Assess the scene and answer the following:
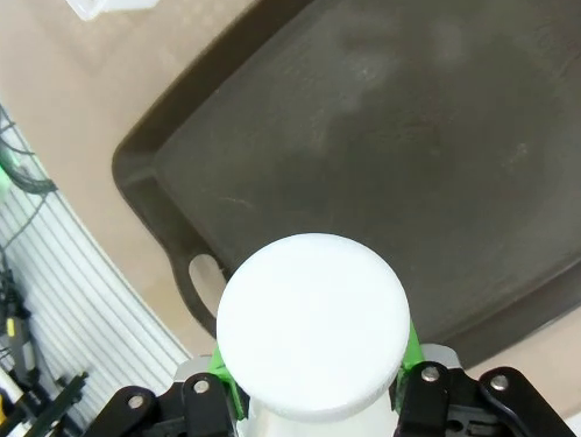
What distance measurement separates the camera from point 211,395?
99 mm

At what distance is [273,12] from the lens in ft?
0.794

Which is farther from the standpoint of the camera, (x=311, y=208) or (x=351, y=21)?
(x=311, y=208)

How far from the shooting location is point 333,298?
10.6 centimetres

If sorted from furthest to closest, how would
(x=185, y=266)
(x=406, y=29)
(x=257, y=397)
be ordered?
(x=185, y=266), (x=406, y=29), (x=257, y=397)

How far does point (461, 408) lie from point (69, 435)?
2.999 feet

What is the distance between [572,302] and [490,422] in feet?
0.686

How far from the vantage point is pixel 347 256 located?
0.110 metres

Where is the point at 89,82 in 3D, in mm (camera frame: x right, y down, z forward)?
(-169, -114, 314)

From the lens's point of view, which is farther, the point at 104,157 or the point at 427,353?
the point at 104,157

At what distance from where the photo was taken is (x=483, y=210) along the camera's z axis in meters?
0.264

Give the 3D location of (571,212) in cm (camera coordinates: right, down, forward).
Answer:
(19.2, -0.5, 24.6)

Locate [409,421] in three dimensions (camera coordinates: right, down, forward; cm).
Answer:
(2.6, 4.5, 8.4)

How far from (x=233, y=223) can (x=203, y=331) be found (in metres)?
0.116

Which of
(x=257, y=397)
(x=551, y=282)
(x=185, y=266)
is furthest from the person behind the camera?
(x=185, y=266)

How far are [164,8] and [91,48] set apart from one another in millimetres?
77

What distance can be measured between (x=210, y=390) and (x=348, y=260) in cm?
5.0

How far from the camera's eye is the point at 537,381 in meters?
0.299

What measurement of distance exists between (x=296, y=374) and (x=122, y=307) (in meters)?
0.557

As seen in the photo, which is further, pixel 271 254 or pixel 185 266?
pixel 185 266

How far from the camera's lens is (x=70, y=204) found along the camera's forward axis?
1.191 feet

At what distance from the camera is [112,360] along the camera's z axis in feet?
2.112

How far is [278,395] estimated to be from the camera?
0.097 meters
